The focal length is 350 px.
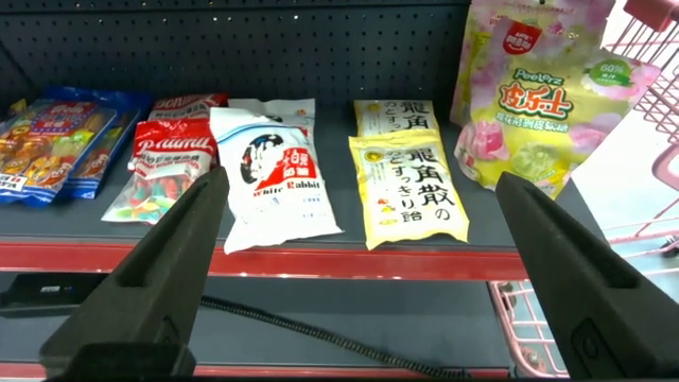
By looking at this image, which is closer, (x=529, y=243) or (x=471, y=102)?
(x=529, y=243)

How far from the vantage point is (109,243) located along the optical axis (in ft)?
1.197

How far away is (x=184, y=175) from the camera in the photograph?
0.391 metres

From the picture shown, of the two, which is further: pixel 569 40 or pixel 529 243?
pixel 569 40

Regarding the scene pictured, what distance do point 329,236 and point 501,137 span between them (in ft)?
0.690

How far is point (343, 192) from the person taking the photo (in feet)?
1.323

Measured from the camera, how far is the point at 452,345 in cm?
58.1

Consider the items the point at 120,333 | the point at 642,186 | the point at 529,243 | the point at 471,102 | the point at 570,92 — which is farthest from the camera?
the point at 642,186

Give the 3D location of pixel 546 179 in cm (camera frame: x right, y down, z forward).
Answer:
(22.5, -1.9, 37.6)

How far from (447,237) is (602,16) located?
0.941 ft

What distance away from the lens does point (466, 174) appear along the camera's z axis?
42.7 cm

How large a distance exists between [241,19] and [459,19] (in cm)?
26.7

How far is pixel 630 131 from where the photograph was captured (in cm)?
55.2

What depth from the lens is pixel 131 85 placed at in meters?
0.503

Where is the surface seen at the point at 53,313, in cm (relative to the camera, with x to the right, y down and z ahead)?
(-53.6, 21.8, 65.7)

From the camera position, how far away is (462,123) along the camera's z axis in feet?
1.584

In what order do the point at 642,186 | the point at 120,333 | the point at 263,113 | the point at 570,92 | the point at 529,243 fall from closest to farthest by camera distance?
1. the point at 120,333
2. the point at 529,243
3. the point at 570,92
4. the point at 263,113
5. the point at 642,186

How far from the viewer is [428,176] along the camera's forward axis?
0.394 meters

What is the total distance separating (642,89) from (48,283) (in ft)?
3.098

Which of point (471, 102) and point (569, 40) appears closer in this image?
point (569, 40)

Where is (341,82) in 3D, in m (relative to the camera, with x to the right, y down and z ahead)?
(0.003, -0.161, 0.489)

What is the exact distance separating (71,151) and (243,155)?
22.5 cm

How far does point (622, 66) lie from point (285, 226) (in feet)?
1.101
